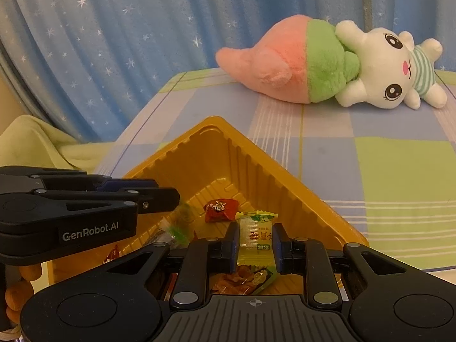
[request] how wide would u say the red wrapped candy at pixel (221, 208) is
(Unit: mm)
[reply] 24 millimetres
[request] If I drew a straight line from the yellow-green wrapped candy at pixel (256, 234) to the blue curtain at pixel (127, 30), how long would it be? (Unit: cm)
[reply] 67.9 centimetres
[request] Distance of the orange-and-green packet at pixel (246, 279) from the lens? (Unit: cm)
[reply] 18.4 centimetres
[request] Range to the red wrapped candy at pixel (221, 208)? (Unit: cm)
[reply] 23.9 centimetres
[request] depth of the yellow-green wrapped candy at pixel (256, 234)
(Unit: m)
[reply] 0.140 metres
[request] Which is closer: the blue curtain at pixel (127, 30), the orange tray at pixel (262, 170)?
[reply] the orange tray
